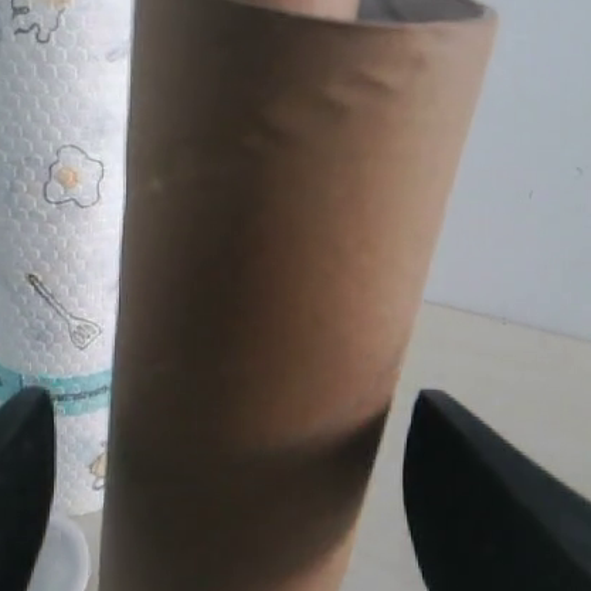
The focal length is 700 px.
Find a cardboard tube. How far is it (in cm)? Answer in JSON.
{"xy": [296, 139], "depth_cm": 8.1}
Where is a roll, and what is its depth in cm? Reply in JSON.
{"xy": [38, 12], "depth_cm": 22.8}
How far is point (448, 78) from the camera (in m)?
0.082
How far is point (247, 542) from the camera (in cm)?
11.1
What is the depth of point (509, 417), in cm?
42.4
